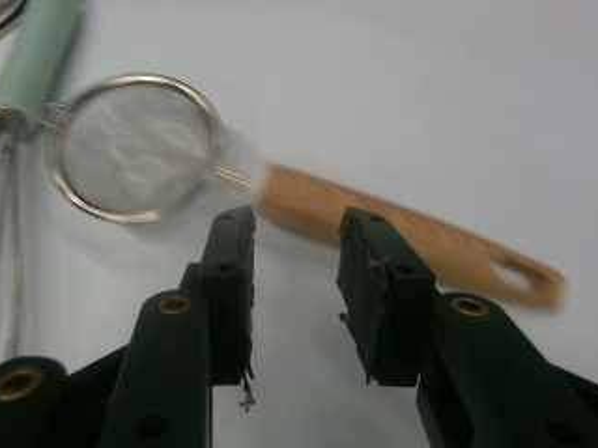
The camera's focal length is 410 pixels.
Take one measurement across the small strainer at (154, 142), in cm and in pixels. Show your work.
Physical size ≈ 7.1 cm
Edge pixels: (51, 176), (220, 121)
Size in pixels = √((220 - 51)² + (176 - 121)²) = 178 px
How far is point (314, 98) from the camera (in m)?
0.215
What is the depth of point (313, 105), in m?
0.212
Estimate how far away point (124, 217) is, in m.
0.163
